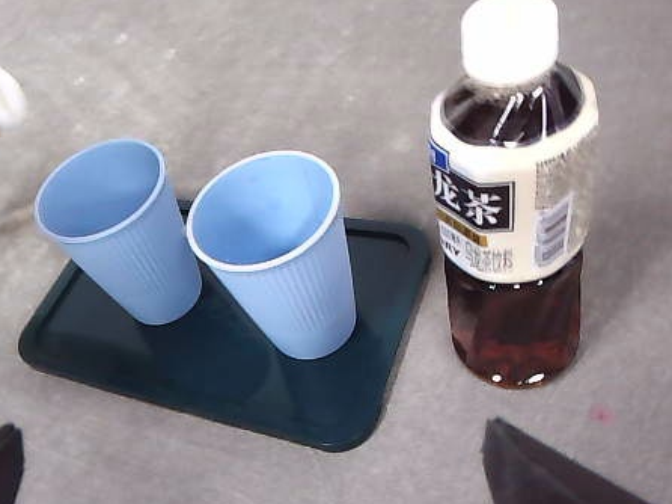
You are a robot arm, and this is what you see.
vertical offset of the dark bottle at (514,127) from the tool axis in the end effector's frame (centimeters)?
up: 3.5 centimeters

Need the left-right offset of the cup at (106,205) wrt the fingertips. [centimeters]
left: 9.7 centimeters

how far do I still have to push forward to be even with the tray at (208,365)
[centimeters]
27.9 centimeters

My fingers vs the dark bottle: how far apart, left to right (centimeters)?
right: 9.2 centimeters

distance camera the cup at (106,205)
[centimeters]
44.6 centimeters

What advance is still needed to bring the fingertips level with the dark bottle (centimeters)?
14.0 centimeters

